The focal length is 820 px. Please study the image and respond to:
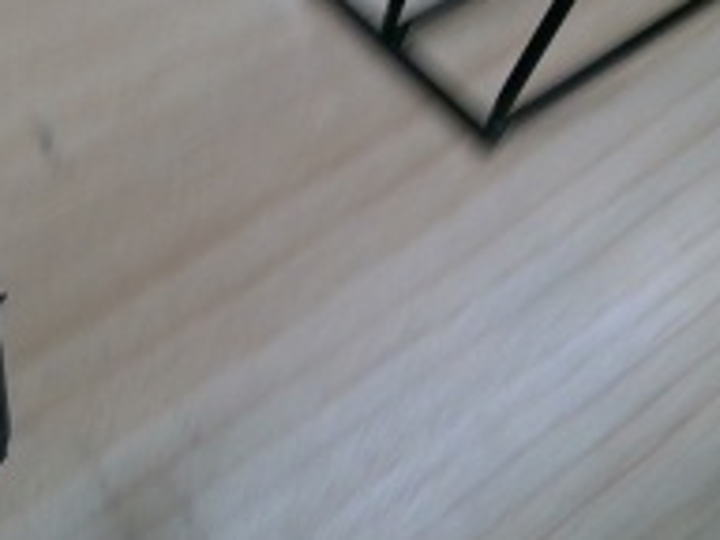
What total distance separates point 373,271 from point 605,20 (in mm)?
81

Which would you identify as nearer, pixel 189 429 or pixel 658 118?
pixel 189 429

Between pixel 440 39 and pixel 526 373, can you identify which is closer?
pixel 526 373

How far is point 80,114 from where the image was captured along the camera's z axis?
0.165 metres

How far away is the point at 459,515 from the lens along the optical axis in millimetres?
131

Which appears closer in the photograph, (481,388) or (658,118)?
(481,388)

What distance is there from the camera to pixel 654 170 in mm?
163

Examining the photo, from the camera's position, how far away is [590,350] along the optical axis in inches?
5.69

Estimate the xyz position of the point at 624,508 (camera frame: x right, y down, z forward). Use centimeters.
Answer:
(4.1, 3.7, 13.2)

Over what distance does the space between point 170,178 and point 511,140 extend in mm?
68

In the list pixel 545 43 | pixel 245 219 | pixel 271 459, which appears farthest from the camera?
pixel 545 43

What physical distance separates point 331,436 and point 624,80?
97mm

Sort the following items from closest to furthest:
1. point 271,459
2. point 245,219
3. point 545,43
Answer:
point 271,459 → point 245,219 → point 545,43

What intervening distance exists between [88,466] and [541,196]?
0.096m

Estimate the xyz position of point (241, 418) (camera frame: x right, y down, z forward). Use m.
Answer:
(-0.020, 0.025, 0.137)

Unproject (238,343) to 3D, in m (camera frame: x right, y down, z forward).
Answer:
(-0.022, 0.013, 0.143)

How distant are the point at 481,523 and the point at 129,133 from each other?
100 mm

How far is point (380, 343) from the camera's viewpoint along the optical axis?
0.471 ft

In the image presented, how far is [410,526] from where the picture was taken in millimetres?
130

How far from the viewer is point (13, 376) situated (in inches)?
5.44

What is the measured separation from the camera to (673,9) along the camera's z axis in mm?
183

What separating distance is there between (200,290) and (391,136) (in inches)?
1.97

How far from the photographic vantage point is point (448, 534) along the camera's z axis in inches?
5.09
